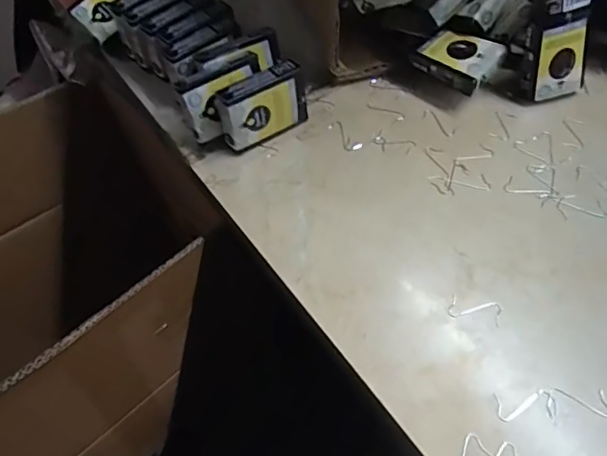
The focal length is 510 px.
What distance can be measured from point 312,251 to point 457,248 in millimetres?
107

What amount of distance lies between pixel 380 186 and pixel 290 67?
122 millimetres

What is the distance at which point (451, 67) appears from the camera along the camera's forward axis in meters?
0.44

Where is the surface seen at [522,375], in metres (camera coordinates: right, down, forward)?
(0.139, 0.093, 0.321)

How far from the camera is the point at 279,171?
41.9cm

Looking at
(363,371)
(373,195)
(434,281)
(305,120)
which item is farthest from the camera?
(305,120)

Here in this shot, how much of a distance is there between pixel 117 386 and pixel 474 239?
13.07 inches

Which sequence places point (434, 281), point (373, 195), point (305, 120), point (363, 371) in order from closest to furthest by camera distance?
1. point (363, 371)
2. point (434, 281)
3. point (373, 195)
4. point (305, 120)

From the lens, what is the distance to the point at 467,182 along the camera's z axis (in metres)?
0.41

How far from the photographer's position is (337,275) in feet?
1.21

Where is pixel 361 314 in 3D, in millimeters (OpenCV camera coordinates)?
(40, 60, 351)

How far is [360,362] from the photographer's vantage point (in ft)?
1.08

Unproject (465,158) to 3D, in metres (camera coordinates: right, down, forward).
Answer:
(0.135, -0.058, 0.422)

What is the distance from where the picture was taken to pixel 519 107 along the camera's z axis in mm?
455

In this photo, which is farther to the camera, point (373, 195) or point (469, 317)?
point (373, 195)

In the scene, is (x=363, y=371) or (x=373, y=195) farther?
(x=373, y=195)

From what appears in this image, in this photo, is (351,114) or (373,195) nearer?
(373,195)

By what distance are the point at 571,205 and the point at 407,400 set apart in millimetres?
204

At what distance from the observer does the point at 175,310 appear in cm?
45.1

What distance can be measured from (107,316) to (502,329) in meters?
0.29

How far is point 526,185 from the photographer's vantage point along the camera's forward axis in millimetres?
405

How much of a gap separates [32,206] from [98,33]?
0.28 m

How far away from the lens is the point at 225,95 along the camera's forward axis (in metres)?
0.39
